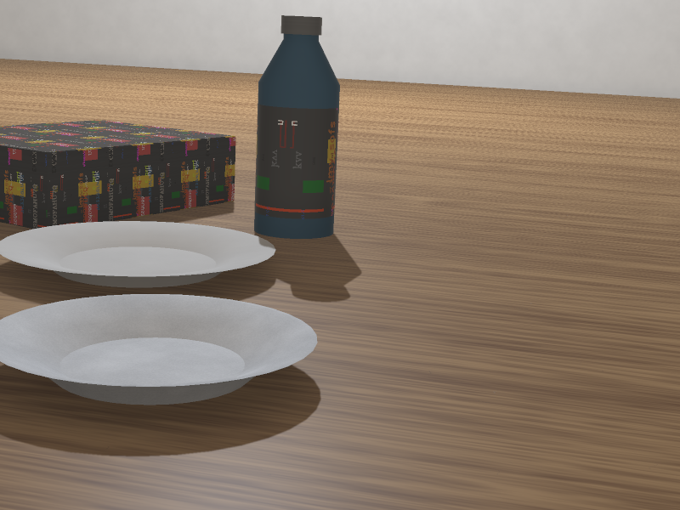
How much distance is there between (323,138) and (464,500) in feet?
1.53

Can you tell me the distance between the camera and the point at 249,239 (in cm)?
73.0

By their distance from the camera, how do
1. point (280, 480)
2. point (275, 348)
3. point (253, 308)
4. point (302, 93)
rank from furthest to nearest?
point (302, 93), point (253, 308), point (275, 348), point (280, 480)

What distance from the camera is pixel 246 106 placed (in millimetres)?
2050

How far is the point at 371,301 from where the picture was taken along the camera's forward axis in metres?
0.64

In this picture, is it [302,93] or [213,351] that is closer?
[213,351]

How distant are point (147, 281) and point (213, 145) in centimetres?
31.5

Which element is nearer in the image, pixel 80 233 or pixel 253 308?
pixel 253 308

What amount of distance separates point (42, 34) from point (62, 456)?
3.37m

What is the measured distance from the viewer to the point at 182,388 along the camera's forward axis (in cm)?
43.3

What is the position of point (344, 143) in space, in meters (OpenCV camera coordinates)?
(0.006, -0.152, 1.490)

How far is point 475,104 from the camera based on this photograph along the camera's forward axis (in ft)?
7.97

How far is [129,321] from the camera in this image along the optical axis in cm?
53.5

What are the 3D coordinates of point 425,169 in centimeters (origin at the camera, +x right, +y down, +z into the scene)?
(9.7, -9.7, 124.8)

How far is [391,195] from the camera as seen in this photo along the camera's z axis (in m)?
1.04

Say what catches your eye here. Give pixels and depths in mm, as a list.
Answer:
- bottle (297, 137): 795 mm

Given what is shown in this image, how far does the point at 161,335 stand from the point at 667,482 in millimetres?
249

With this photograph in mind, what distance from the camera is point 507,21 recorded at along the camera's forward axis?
3.16 metres
